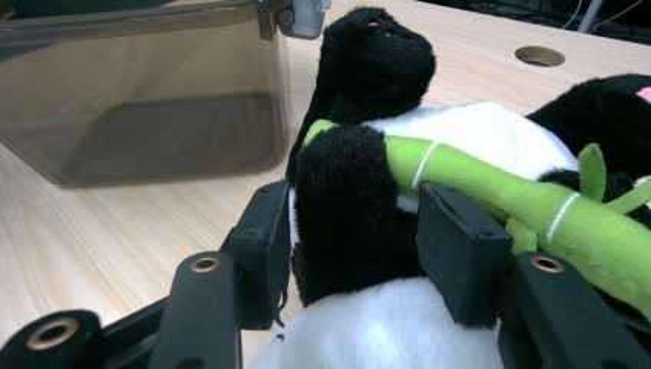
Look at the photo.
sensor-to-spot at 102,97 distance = 199 millimeters
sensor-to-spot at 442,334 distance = 69 millimeters
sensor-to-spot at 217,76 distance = 197 millimeters
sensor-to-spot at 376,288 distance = 90 millimeters
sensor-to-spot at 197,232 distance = 228 millimeters
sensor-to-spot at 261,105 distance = 219 millimeters
